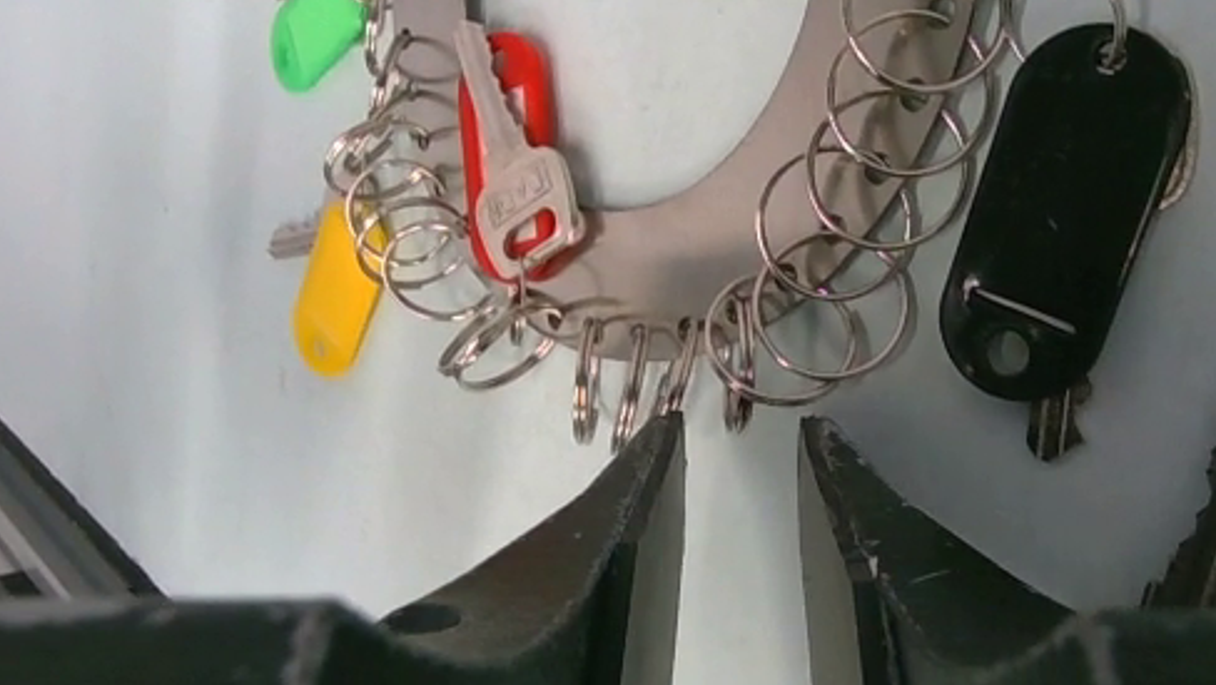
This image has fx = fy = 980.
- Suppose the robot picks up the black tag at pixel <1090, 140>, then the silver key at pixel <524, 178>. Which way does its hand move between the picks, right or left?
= left
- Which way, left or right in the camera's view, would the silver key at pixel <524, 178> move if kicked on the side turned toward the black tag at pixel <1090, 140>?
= left
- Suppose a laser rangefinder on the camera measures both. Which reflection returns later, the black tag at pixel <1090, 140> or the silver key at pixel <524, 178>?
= the silver key
